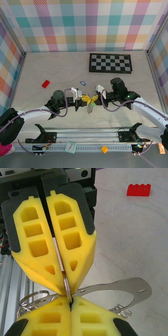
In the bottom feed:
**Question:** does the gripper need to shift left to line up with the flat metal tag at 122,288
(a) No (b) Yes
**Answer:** (a) No

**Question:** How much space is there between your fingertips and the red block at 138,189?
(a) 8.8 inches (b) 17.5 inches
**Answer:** (b) 17.5 inches

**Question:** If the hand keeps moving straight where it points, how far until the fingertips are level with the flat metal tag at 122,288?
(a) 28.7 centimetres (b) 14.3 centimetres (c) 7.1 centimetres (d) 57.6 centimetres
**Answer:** (b) 14.3 centimetres

